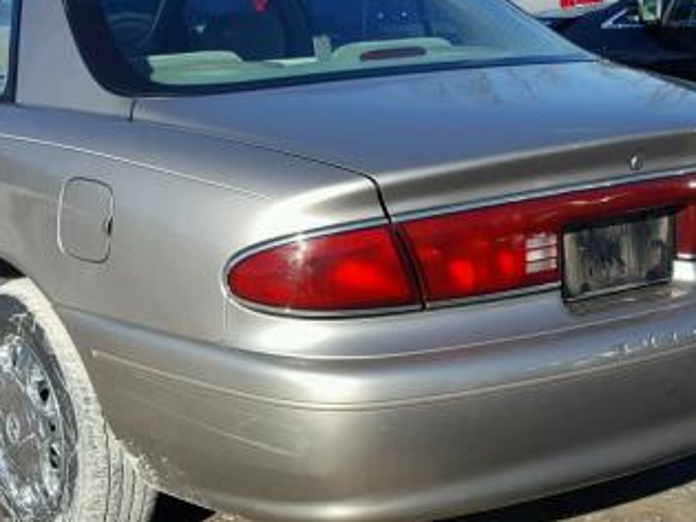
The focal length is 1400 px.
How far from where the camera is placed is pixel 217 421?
274cm

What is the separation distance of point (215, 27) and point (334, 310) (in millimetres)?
1175

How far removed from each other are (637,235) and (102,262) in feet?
3.72

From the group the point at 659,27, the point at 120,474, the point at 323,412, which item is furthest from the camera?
the point at 659,27

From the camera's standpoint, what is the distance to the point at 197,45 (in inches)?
136

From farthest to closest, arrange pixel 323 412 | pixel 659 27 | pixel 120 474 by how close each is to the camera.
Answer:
pixel 659 27 > pixel 120 474 > pixel 323 412

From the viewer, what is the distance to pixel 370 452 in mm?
2660

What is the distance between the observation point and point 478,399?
270 cm

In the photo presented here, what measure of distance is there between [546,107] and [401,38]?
69 cm

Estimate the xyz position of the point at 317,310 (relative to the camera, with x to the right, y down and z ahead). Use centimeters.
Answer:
(-6, 9, 265)

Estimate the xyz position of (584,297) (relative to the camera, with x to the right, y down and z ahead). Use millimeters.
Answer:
(484, 74, 2896)

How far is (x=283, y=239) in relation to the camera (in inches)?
104

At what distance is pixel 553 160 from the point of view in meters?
2.83

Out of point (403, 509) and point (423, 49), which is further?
point (423, 49)

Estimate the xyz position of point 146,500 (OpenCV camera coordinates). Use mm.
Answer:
(-469, 559, 3258)

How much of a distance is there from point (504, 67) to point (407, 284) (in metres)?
1.01

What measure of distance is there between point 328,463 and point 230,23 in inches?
54.1

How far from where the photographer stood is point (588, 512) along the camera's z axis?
3763 millimetres

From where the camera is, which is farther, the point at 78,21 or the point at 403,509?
the point at 78,21

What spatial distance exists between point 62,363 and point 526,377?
3.45 ft

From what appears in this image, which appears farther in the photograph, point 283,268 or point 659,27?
point 659,27

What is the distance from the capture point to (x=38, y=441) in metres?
3.36

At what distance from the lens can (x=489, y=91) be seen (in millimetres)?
3202
